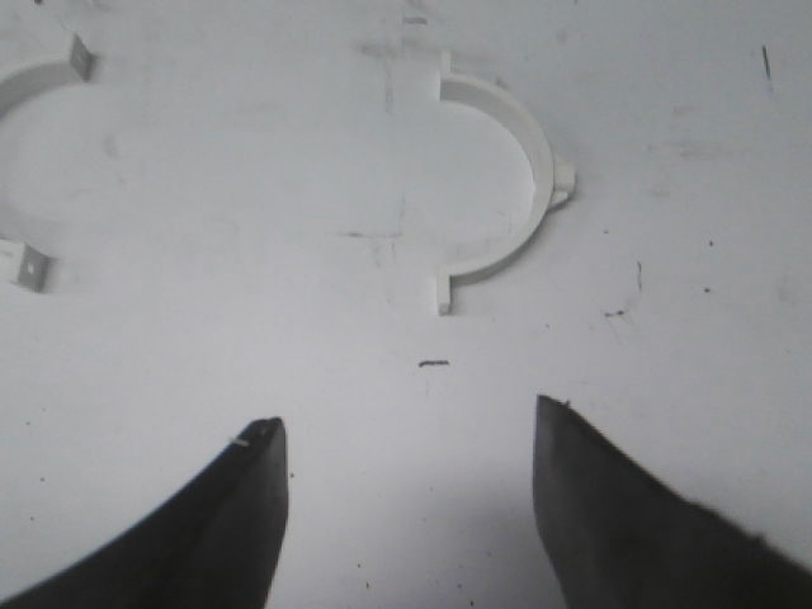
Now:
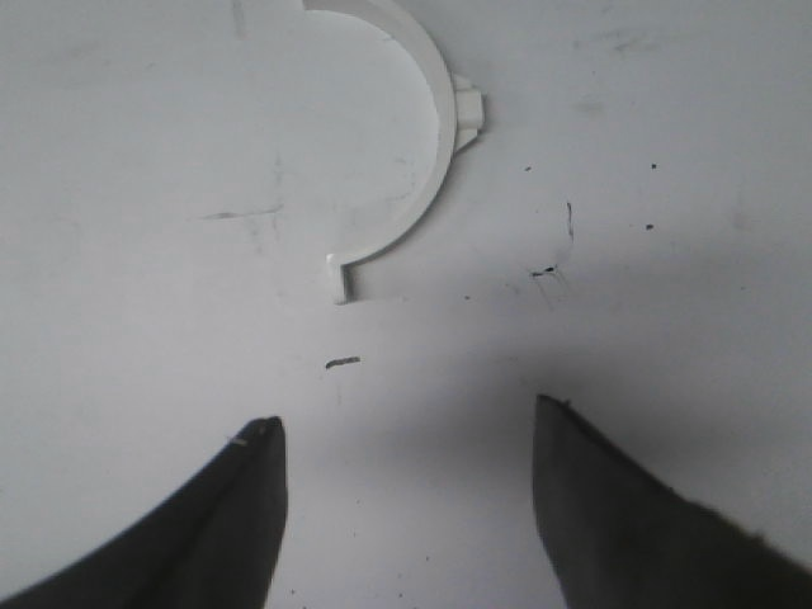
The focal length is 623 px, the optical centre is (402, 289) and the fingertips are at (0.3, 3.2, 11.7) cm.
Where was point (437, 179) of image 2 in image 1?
[532, 225]
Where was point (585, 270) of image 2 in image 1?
[651, 318]
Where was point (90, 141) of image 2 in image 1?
[256, 169]
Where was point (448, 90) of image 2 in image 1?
[548, 163]
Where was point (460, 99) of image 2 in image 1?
[557, 169]
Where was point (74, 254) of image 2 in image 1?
[228, 251]
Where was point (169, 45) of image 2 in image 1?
[331, 109]
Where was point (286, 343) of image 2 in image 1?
[387, 340]
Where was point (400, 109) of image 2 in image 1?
[505, 176]
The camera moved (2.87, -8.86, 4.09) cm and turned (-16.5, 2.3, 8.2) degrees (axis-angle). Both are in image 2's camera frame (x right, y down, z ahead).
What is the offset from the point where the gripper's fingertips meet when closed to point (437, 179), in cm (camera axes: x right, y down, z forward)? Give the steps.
Match in image 1: (532, 225)
Lens distortion: small
Corrected for the turn = (532, 225) rotated by (16.5, -2.3, -8.2) degrees = (491, 16)
Parallax in y = 16 - 179 = -163 px
Pixels from centre = 16 - 289 = -273 px
Depth = (focal length * move down - pixels from centre * move ahead) / parallax = (623 * (-8.86) - (-273) * 4.09) / (-163) = (-5519.78 - (-1116.57)) / (-163) = -4403.21 / (-163) = 27.0 cm
Right of the camera = (x - centre x) * depth / focal length = (437 - 402) * 27.0 / 623 = 1.5 cm
Down from the camera = (y - centre y) * depth / focal length = (179 - 289) * 27.0 / 623 = -4.8 cm
Offset = (right, down, depth) - fingertips = (1.5, -4.8, 27.0) - (0.3, 3.2, 11.7) = (1.2, -8.0, 15.3) cm
Between the fingers? no
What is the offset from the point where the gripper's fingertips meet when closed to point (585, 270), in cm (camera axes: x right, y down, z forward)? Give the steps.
Match in image 1: (651, 318)
Lens distortion: small
Corrected for the turn = (651, 318) rotated by (16.5, -2.3, -8.2) degrees = (619, 102)
Parallax in y = 102 - 270 = -168 px
Pixels from centre = 102 - 289 = -187 px
Depth = (focal length * move down - pixels from centre * move ahead) / parallax = (623 * (-8.86) - (-187) * 4.09) / (-168) = (-5519.78 - (-764.83)) / (-168) = -4754.95 / (-168) = 28.3 cm
Right of the camera = (x - centre x) * depth / focal length = (585 - 402) * 28.3 / 623 = 8.3 cm
Down from the camera = (y - centre y) * depth / focal length = (270 - 289) * 28.3 / 623 = -0.9 cm
Offset = (right, down, depth) - fingertips = (8.3, -0.9, 28.3) - (0.3, 3.2, 11.7) = (8.0, -4.1, 16.6) cm
Between the fingers? no
